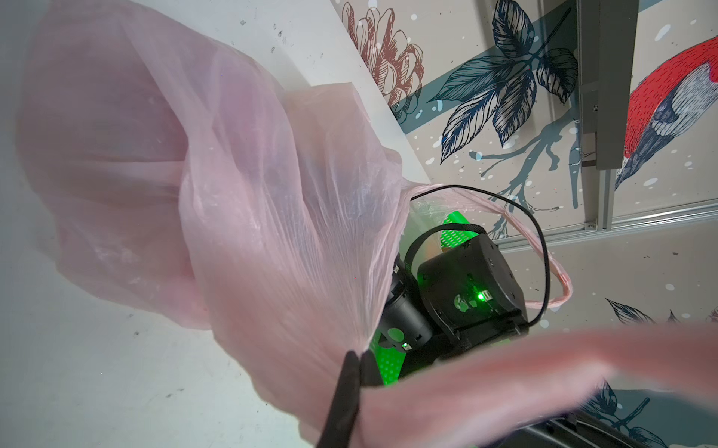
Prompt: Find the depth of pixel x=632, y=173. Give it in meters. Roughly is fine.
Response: 0.67 meters.

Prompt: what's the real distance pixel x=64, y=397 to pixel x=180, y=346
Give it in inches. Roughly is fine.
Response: I get 2 inches.

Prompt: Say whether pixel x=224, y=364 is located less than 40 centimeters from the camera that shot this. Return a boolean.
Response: true

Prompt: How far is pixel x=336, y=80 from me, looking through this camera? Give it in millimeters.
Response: The camera is 435 millimeters from pixel x=336, y=80.

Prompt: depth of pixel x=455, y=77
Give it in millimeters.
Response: Approximately 573 millimeters.

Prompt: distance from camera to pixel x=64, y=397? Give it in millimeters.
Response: About 129 millimeters from the camera.

